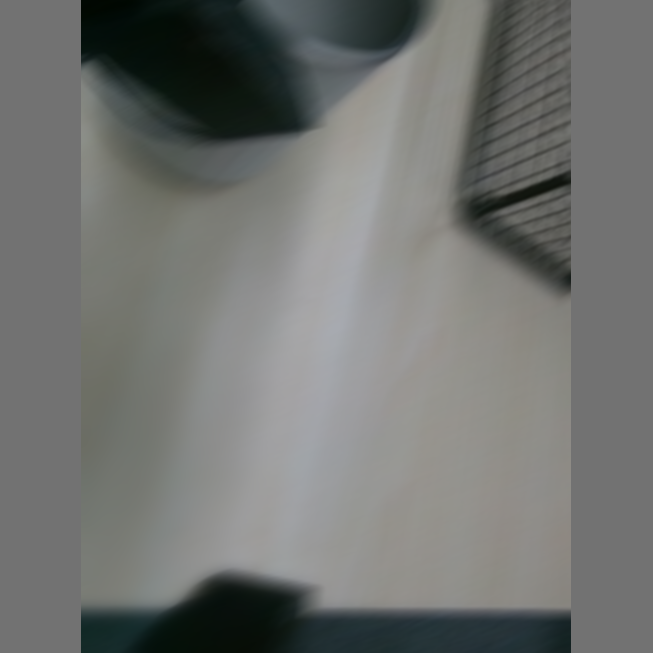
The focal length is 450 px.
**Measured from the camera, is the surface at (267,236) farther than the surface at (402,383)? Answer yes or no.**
no

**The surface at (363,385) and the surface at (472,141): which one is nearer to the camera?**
The surface at (363,385) sits closer.

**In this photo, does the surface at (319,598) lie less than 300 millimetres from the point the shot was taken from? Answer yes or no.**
yes

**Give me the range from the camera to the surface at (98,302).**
Close to 169 millimetres.

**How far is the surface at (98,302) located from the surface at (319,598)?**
Just about 161 millimetres.

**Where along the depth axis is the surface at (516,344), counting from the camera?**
Estimated at 294 millimetres.

